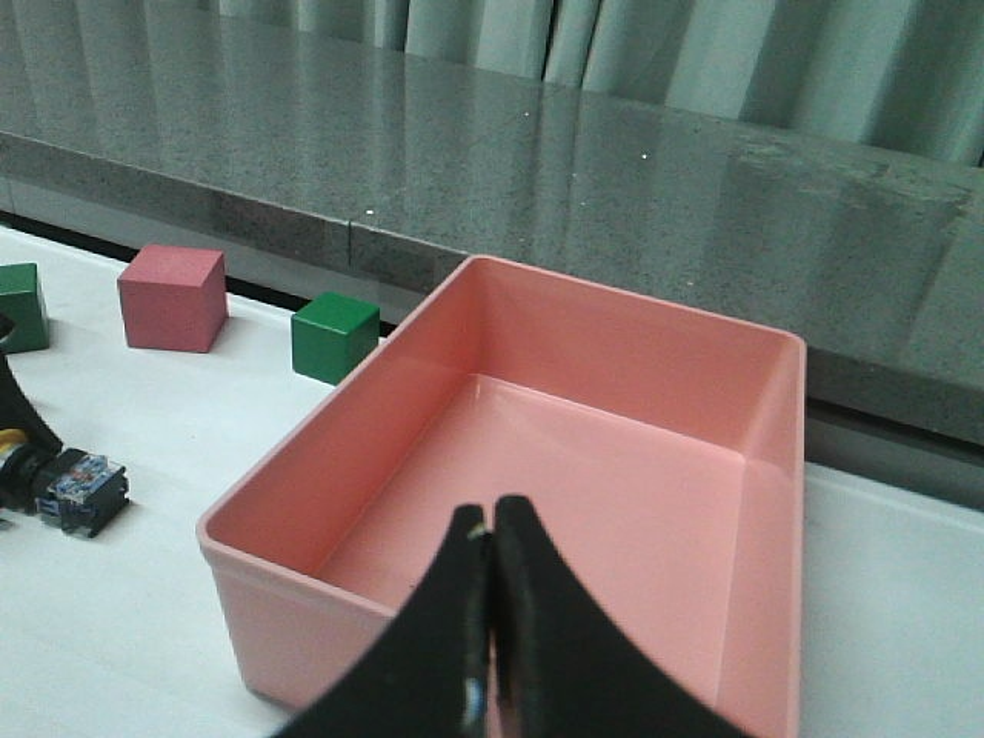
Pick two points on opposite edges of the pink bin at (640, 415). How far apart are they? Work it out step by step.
Real size ≈ 25.7 cm
Edge pixels: (250, 472), (801, 508)
Size in the image = √((801 - 250)² + (508 - 472)²) = 552 px
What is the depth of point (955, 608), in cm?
45.2
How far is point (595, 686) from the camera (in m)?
0.07
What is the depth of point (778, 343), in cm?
50.3
